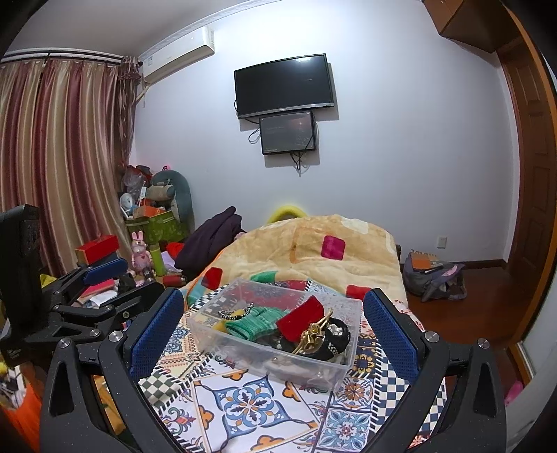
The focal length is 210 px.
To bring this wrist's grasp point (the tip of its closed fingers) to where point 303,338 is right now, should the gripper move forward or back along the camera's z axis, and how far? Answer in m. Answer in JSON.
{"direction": "forward", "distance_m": 0.136}

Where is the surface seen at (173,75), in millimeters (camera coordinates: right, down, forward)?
(-986, -1566, 1573)

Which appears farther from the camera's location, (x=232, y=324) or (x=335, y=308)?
(x=335, y=308)

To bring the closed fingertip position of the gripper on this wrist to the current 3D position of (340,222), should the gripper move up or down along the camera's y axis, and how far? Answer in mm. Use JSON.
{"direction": "up", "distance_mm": 70}

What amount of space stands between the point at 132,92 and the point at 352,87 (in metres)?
2.21

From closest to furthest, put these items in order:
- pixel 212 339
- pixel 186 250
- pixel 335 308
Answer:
1. pixel 212 339
2. pixel 335 308
3. pixel 186 250

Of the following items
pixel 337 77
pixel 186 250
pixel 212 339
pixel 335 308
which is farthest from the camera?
pixel 337 77

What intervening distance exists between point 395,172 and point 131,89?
2697mm

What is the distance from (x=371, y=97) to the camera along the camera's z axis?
120.1 centimetres

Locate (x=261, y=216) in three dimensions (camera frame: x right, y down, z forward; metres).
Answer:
(-0.088, -0.120, 1.763)

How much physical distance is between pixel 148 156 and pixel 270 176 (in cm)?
138.6

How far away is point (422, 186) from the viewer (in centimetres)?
128.3

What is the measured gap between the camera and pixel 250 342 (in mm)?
269

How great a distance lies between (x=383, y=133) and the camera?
4.160 ft

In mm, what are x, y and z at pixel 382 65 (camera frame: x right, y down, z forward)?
(818, -1221, 1076)

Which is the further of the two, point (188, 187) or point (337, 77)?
point (188, 187)

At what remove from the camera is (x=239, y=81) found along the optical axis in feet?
4.47

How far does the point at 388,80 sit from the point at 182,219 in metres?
2.04

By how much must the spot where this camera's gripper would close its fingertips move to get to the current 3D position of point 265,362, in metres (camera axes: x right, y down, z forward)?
(-0.011, 0.154, 0.142)

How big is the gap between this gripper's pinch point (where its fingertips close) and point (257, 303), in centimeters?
33.8

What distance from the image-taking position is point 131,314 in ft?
0.42

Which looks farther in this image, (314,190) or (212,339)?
(314,190)

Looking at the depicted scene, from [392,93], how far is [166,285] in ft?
6.22

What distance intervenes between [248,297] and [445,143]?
1.70 m

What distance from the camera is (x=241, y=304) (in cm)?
44.9

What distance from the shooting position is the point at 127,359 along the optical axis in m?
0.06

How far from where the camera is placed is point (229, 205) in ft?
5.96
